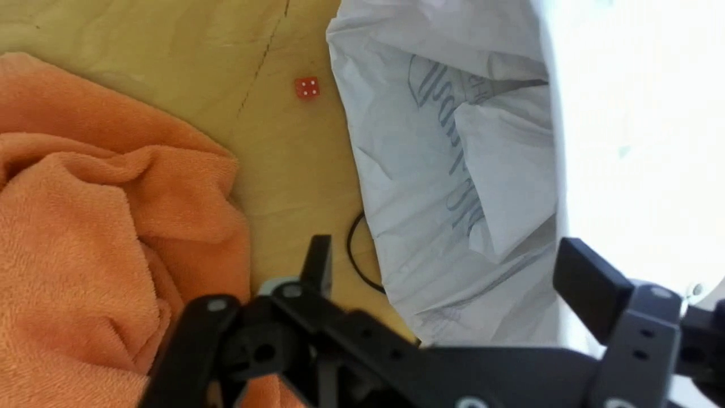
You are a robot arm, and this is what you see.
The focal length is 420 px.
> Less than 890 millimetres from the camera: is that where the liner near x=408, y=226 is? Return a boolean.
True
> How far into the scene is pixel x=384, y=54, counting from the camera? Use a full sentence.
Pixel x=384, y=54 sits 334 millimetres from the camera.
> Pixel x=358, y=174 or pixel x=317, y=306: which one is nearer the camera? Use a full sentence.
Of pixel x=358, y=174 and pixel x=317, y=306, the camera is closer to pixel x=317, y=306.
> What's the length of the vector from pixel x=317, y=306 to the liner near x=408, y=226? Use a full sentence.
A straight line from pixel x=317, y=306 to the liner near x=408, y=226 would be 281 millimetres long.
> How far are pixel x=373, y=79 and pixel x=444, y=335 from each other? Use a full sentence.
A straight line from pixel x=373, y=79 to pixel x=444, y=335 would be 222 millimetres long.
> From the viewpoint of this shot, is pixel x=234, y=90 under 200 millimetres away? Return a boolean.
False
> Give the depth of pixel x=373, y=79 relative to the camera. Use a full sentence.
From the lens, pixel x=373, y=79 is about 339 millimetres away.
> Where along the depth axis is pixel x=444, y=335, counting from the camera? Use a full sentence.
The distance from the camera to pixel x=444, y=335 comes out to 351 millimetres.
